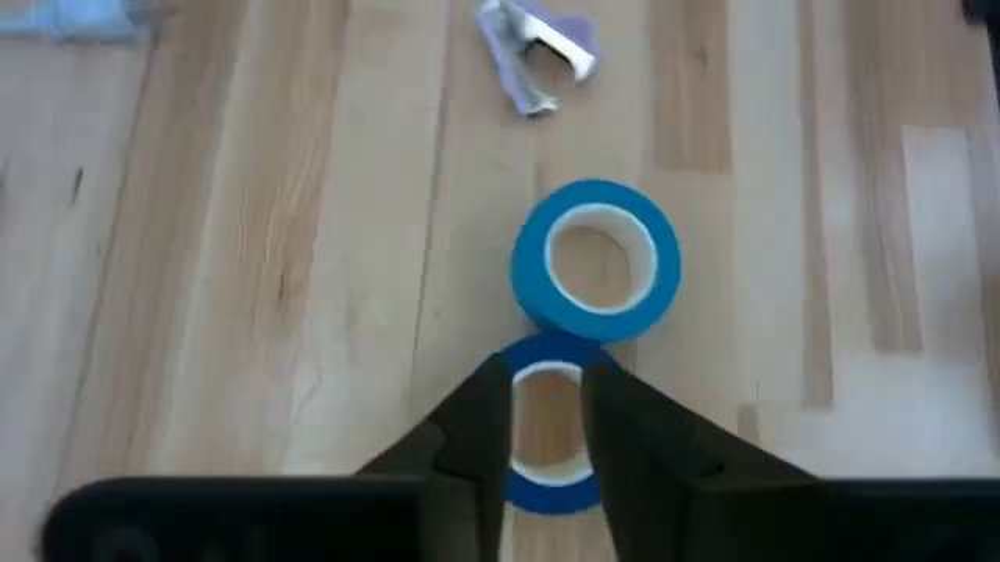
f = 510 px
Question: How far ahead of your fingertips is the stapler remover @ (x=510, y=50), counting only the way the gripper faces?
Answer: 14.1 cm.

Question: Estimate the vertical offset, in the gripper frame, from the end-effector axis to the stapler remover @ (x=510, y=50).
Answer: Up by 7.7 cm.

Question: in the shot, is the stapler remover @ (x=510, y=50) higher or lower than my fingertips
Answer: Higher.

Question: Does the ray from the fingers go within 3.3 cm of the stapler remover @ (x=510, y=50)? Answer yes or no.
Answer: No.

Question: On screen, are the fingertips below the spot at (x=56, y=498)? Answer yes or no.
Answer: No.

